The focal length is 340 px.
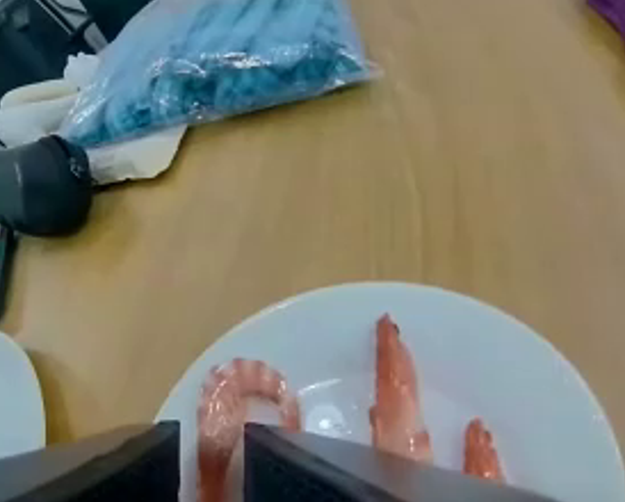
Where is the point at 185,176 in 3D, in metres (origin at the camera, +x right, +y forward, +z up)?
(-0.078, 0.204, 0.048)

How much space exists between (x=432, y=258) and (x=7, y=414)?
0.228 m

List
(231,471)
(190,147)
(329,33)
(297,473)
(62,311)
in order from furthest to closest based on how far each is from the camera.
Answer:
1. (190,147)
2. (329,33)
3. (62,311)
4. (231,471)
5. (297,473)

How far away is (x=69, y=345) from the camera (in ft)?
0.508

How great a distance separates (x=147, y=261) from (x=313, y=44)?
0.160 m

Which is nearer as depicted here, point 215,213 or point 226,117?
point 215,213

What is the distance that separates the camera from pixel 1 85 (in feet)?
3.354

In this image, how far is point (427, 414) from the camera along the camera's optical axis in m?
0.101

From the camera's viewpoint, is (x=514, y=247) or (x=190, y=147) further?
(x=190, y=147)

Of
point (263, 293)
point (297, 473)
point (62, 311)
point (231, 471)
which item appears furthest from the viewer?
point (62, 311)

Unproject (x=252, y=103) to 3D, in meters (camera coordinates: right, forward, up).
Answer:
(-0.035, 0.208, 0.094)

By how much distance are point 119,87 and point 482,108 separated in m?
0.246

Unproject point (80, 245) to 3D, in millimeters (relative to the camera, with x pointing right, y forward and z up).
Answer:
(-156, 200, 5)

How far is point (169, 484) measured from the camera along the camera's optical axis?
0.289 ft

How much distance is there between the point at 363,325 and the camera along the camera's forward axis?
11.6cm

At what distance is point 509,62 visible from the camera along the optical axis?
0.601 ft

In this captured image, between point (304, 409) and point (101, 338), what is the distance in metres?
0.114

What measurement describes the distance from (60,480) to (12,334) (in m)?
0.194

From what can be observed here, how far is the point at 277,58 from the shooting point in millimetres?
192

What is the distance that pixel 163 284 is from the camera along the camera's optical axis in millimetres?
162

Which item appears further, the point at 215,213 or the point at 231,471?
the point at 215,213

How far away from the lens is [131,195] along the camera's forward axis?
211 mm
